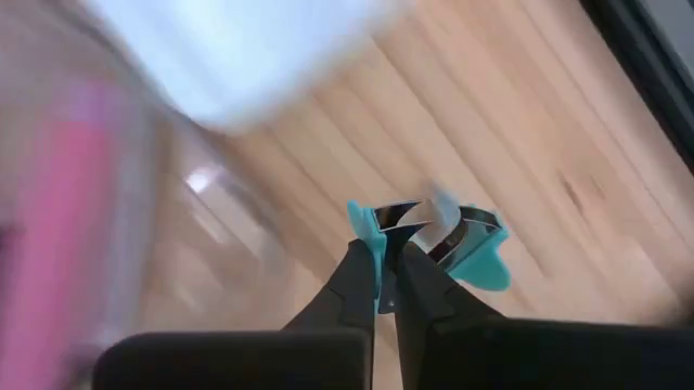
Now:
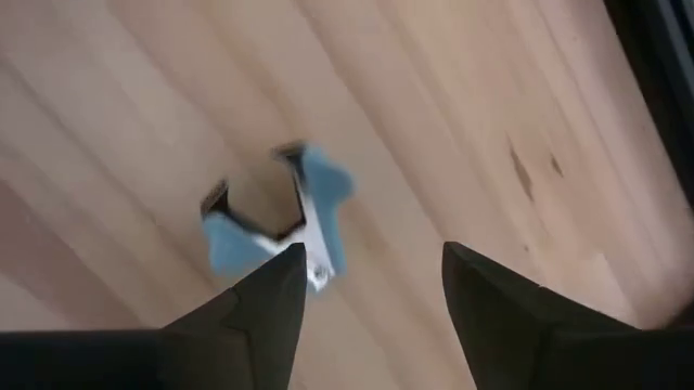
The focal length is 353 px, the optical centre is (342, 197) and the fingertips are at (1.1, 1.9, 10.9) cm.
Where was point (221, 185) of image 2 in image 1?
[394, 214]
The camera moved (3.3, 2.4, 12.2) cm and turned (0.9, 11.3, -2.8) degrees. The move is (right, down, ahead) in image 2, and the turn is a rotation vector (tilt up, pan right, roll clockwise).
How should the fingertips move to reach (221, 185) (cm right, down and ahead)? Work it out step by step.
Match in image 1: (394, 214)
Lens distortion: small
With the camera's turn undone = (394, 214) rotated by (-0.9, -11.3, 2.8) degrees = (323, 220)
Disparity in x = 323 − 221 = 102 px
Pixels from centre = 323 − 342 = -19 px
Depth = (focal length × move right − pixels from centre × move ahead) / disparity = (353 × 3.3 − (-19) × 12.2) / 102 = (1164.9 − (-231.8)) / 102 = 1396.7 / 102 = 13.7 cm
Right of the camera = (x − centre x) × depth / focal length = (221 − 342) × 13.7 / 353 = -4.7 cm
Down from the camera = (y − centre y) × depth / focal length = (185 − 197) × 13.7 / 353 = -0.5 cm
Offset = (right, down, depth) − fingertips = (-4.7, -0.5, 13.7) − (1.1, 1.9, 10.9) = (-5.8, -2.4, 2.8) cm
Would the fingertips close on that exact spot? no
